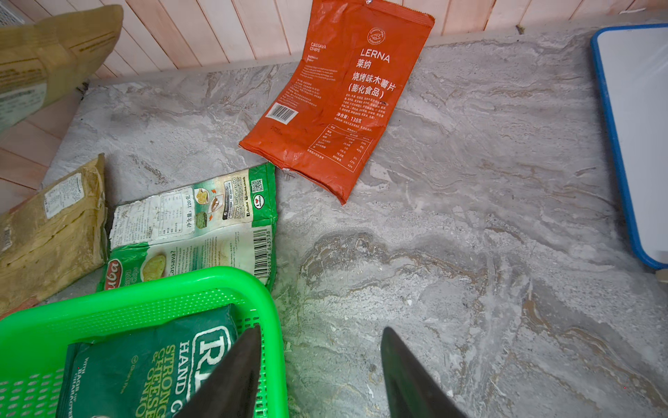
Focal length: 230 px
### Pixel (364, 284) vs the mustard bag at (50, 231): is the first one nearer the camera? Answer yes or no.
yes

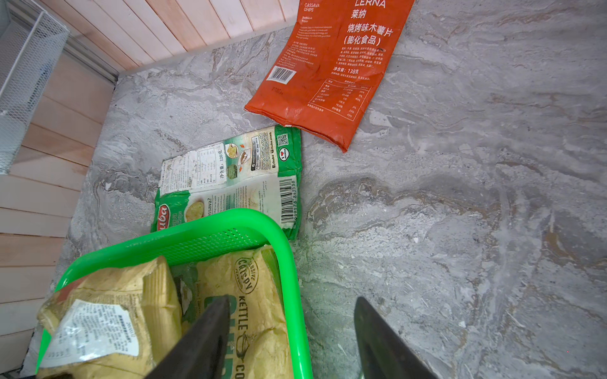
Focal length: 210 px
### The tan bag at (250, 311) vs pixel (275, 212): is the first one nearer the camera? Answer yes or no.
yes

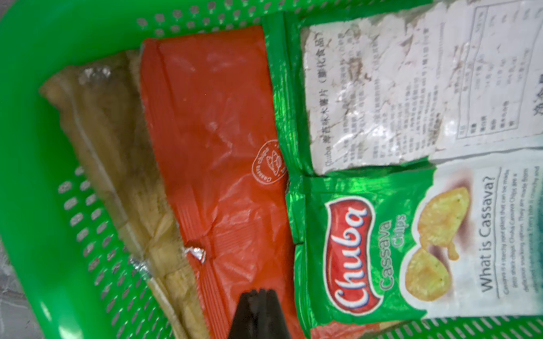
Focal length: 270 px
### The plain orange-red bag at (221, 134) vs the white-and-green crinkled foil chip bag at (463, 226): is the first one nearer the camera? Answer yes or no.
yes

